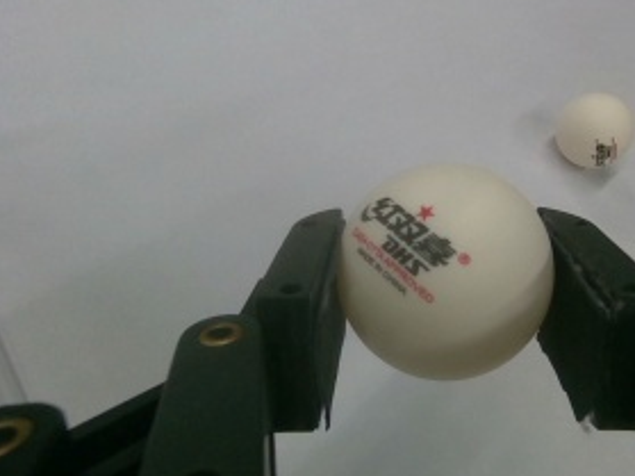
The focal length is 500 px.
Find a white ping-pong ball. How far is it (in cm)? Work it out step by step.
Position in the image: (595, 130)
Opposite edges: (556, 130), (633, 130)
Apparent span = 633 - 556 = 77 px
Real span ≈ 3.8 cm
Depth = focal length * real span / apparent span = 500 * 3.8 / 77 = 24.7 cm
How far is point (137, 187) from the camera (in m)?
0.205
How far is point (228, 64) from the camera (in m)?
0.254
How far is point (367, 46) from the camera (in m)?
0.289
